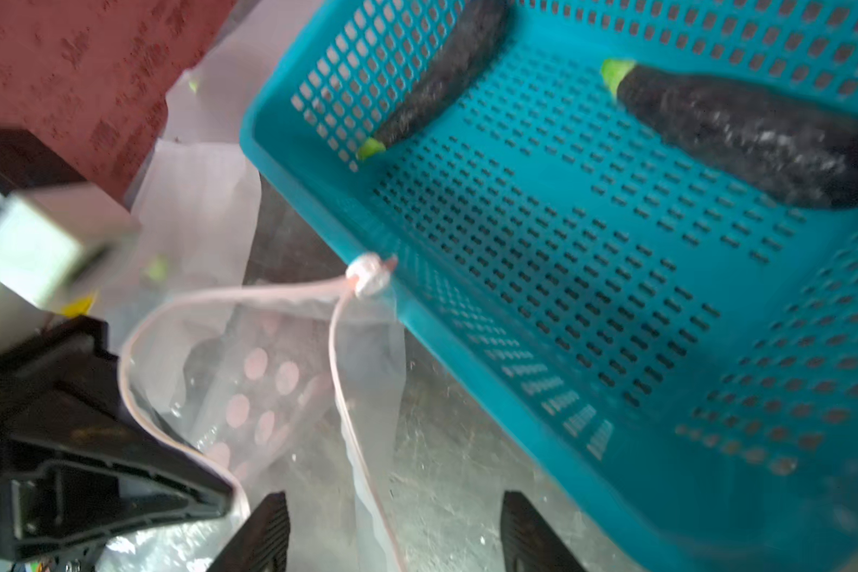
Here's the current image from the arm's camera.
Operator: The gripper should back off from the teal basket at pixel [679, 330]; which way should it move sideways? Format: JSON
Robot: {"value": "left"}
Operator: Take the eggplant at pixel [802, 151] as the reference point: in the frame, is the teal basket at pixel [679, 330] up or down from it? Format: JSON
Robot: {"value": "down"}
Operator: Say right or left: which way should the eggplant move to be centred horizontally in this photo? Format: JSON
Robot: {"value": "left"}
